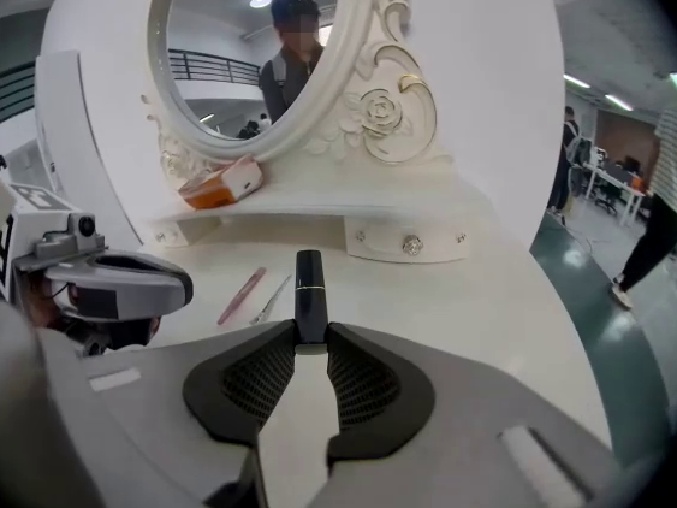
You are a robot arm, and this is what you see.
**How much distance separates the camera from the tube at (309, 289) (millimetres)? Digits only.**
121

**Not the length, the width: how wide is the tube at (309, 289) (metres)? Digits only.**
0.020

